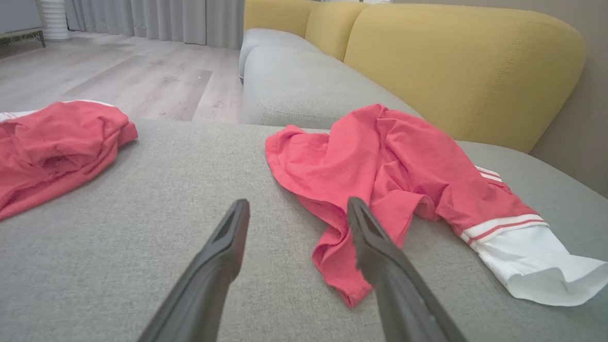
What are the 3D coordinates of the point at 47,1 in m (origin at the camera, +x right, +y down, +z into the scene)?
(-2.379, -1.585, 2.172)

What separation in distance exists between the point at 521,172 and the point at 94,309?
63.2 centimetres

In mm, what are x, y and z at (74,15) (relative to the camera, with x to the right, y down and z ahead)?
(-2754, -1871, 2868)

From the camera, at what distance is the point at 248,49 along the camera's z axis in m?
1.66

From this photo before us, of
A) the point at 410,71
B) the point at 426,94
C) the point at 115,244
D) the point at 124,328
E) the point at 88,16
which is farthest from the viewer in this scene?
the point at 88,16

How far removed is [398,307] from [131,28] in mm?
4154

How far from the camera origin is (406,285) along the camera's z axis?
0.211 ft

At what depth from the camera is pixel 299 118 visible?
0.67m

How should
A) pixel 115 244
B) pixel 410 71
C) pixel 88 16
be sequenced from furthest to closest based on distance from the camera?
pixel 88 16 → pixel 410 71 → pixel 115 244

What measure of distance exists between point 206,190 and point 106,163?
0.12 metres

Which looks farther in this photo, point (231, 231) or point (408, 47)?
point (408, 47)

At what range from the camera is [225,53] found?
9.967 feet

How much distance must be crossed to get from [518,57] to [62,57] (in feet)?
9.45

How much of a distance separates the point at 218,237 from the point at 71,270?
0.18 metres

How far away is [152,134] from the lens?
1.174 feet

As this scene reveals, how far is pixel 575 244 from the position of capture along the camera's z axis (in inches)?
12.05

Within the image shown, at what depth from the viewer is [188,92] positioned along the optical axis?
1662mm

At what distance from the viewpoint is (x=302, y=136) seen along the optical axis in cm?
36.0

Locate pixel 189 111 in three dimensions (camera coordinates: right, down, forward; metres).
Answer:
(-0.647, -0.337, 1.410)

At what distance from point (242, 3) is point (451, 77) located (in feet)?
10.72

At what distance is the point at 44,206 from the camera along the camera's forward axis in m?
0.21

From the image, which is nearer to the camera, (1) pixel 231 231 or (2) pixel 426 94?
(1) pixel 231 231

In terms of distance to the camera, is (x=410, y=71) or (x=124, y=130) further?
(x=410, y=71)
